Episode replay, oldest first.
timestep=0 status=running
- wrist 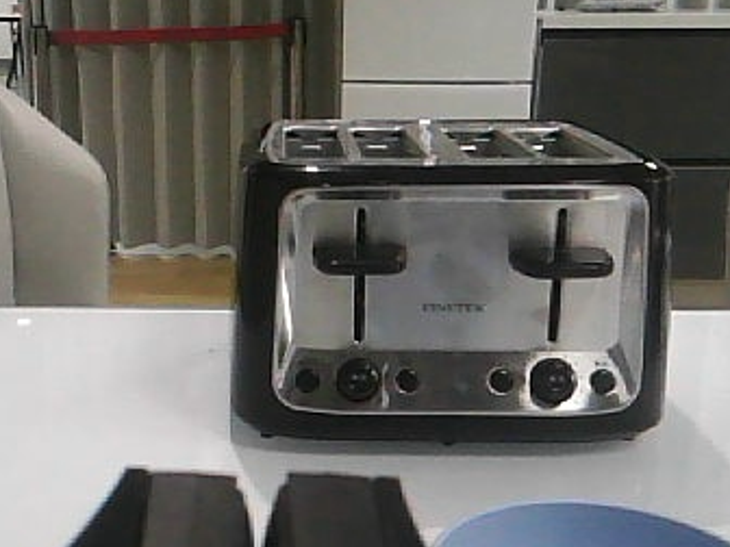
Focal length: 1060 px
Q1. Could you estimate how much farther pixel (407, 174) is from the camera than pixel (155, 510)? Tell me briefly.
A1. By about 513 millimeters.

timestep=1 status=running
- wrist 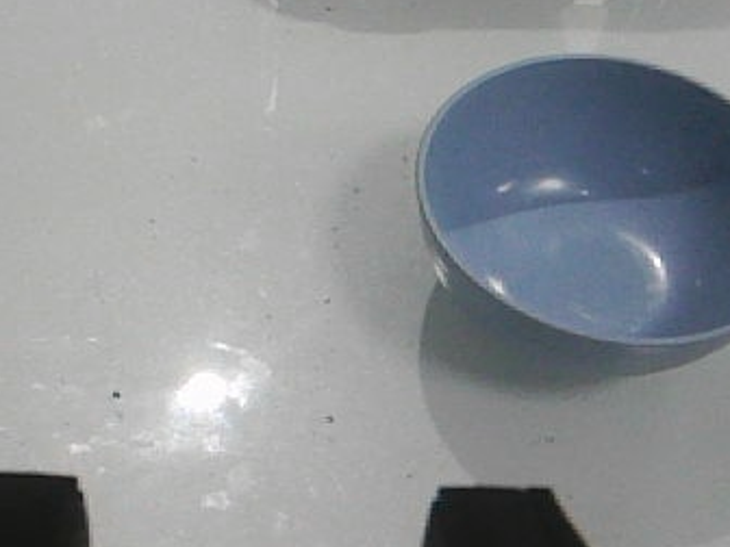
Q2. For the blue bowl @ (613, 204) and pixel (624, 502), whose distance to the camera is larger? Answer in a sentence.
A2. I think the blue bowl @ (613, 204).

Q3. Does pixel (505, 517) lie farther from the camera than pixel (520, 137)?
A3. no

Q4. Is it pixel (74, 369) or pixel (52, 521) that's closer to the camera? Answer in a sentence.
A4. Pixel (52, 521) is in front.

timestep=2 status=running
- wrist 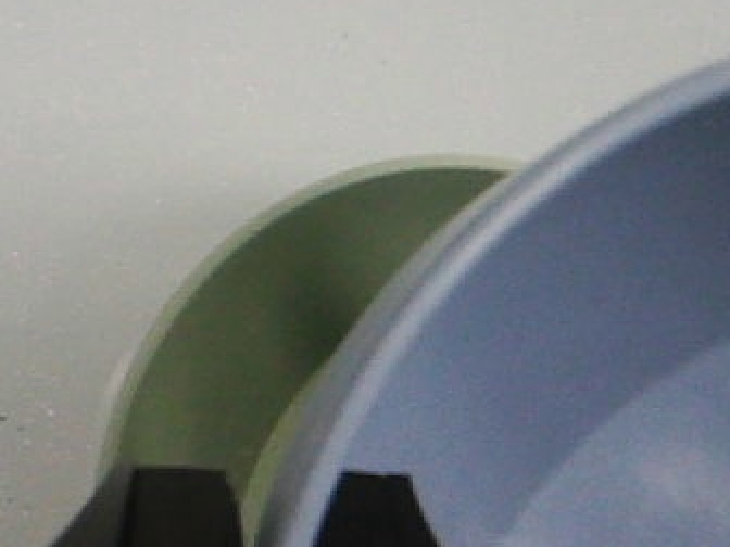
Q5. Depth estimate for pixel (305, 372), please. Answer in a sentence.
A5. I'd say 216 millimeters.

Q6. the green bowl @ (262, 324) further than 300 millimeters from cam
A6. no

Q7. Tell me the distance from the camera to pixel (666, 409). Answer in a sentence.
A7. It's roughly 166 millimeters from the lens.

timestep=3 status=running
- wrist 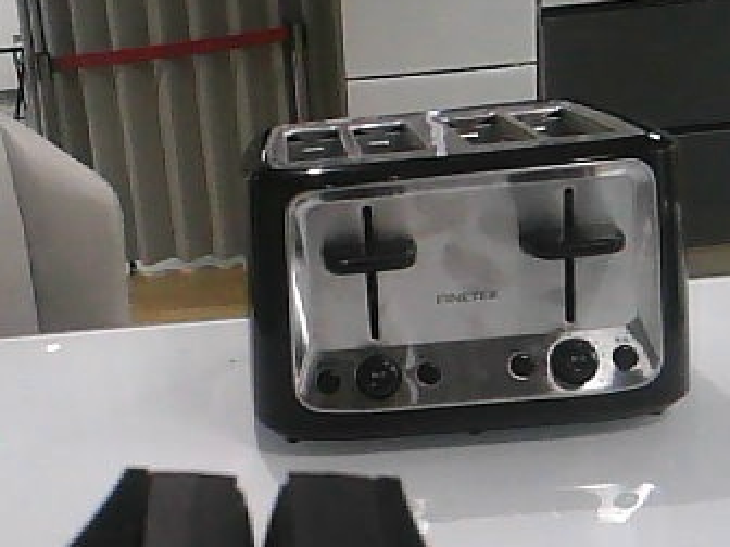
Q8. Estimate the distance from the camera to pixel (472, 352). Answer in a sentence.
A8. Its depth is about 639 millimeters.

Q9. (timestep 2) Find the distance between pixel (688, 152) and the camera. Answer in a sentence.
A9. Pixel (688, 152) sits about 138 millimeters away.

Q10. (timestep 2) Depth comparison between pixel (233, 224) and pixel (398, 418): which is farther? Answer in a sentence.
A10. That would be pixel (233, 224).

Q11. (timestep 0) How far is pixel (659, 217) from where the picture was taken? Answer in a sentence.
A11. Its depth is about 625 millimeters.

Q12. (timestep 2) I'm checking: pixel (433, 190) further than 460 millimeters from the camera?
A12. no

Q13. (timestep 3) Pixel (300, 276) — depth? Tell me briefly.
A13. Around 618 millimeters.

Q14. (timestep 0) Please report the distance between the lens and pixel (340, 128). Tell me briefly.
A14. 790 millimeters, roughly.

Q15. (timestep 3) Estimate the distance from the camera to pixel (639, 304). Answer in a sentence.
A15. That's 634 millimeters.

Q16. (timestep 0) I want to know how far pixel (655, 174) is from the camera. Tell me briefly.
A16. About 627 millimeters.

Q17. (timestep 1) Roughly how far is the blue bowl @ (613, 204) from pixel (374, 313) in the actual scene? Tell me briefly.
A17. roughly 111 millimeters

